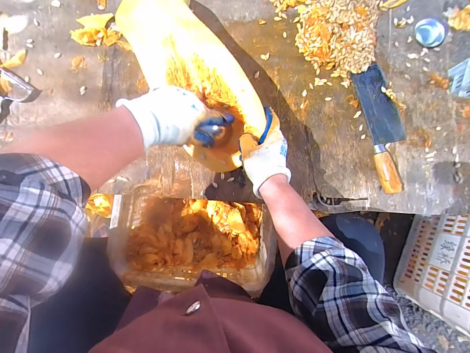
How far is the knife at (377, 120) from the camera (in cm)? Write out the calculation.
Edge pixels: (368, 67), (402, 190)
Physical span across the view ≈ 26.3 cm
Span in pixels = √((402 − 368)² + (190 − 67)²) = 128 px
Focal length ≈ 230 px
Distance = focal length × physical span ÷ span in pixels = 230 × 26.3 ÷ 128 = 47.3 cm
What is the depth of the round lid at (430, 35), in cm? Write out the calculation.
Edge pixels: (413, 33), (446, 33)
Physical span across the view ≈ 7.1 cm
Span in pixels = 446 − 413 = 33 px
Distance = focal length × physical span ÷ span in pixels = 230 × 7.1 ÷ 33 = 49.5 cm
